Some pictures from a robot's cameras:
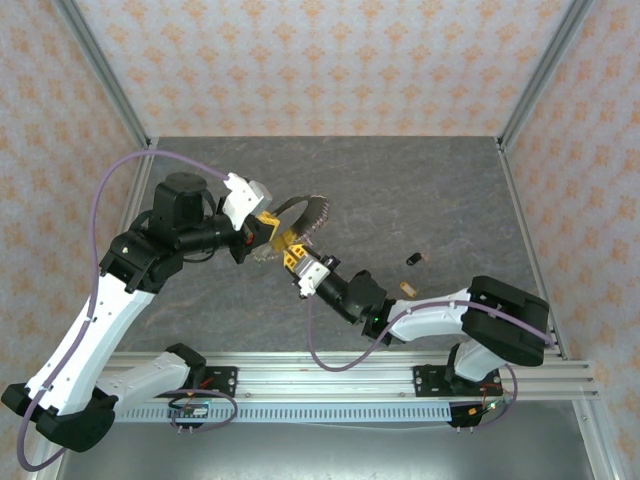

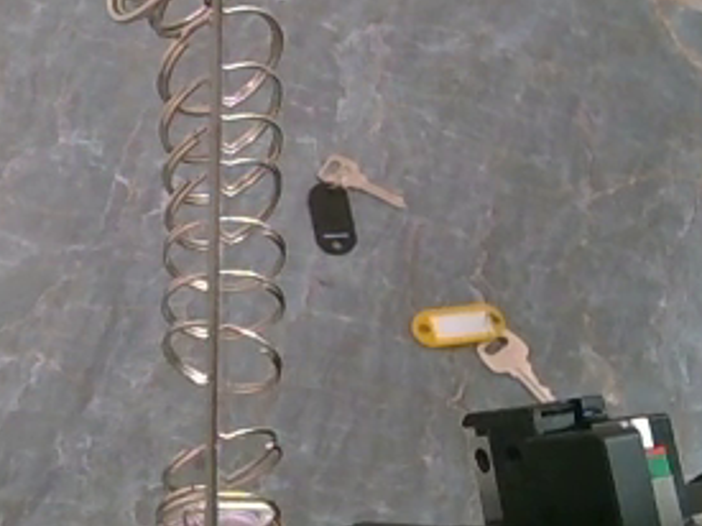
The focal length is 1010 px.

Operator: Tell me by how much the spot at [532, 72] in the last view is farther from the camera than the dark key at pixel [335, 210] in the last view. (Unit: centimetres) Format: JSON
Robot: {"estimate_cm": 10.1}
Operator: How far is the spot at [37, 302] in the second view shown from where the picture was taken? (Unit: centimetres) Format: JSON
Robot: {"estimate_cm": 50.1}
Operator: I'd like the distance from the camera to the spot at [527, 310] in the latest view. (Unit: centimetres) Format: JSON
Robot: {"estimate_cm": 55.6}
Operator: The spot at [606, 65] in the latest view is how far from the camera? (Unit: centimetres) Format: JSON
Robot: {"estimate_cm": 68.9}
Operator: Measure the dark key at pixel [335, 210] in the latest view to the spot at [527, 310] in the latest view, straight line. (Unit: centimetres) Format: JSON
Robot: {"estimate_cm": 11.6}
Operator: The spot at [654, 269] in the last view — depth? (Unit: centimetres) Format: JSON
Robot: {"estimate_cm": 58.9}
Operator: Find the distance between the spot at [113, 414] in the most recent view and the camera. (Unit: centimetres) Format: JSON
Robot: {"estimate_cm": 47.2}
